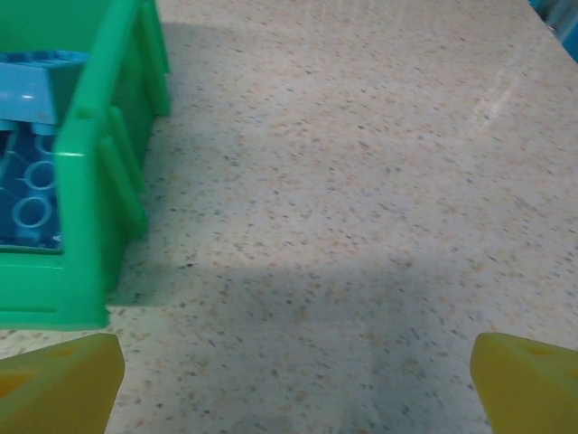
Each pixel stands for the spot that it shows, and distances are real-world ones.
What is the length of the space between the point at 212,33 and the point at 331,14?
11.1cm

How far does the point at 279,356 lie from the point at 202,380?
1.32 inches

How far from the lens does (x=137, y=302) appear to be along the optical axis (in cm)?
16.2

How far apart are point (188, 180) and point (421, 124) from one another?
16.3 cm

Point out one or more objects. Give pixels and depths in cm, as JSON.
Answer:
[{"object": "green bin", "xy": [85, 200], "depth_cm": 11.3}]

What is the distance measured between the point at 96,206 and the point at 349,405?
12.5cm

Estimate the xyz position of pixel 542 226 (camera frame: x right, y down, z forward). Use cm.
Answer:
(14.9, 0.3, 20.7)

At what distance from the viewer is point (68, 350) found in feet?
0.261

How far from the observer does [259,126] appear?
0.232 metres

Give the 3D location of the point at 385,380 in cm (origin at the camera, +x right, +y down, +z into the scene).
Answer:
(4.1, 7.0, 15.3)

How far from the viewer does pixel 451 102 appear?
26.5cm

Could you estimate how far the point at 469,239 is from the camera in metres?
0.198

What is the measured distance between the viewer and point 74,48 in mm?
216

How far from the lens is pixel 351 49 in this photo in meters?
0.292

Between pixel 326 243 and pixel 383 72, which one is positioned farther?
pixel 383 72

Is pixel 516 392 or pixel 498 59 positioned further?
pixel 498 59

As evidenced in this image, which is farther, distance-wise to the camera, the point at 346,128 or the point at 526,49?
the point at 526,49

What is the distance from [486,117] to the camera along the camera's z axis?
25.9 cm
